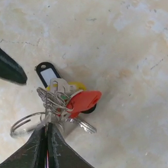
range to pixel (30,100) = 0.274 m
pixel (152,54) distance from lens = 0.247 m
pixel (30,100)–pixel (96,20) distance = 0.123 m
sensor-to-pixel (96,20) distance = 0.263 m
camera depth of pixel (164,129) = 0.238 m
farther of pixel (47,29) and pixel (29,143) = Pixel (47,29)
pixel (55,28) range from camera = 0.274 m
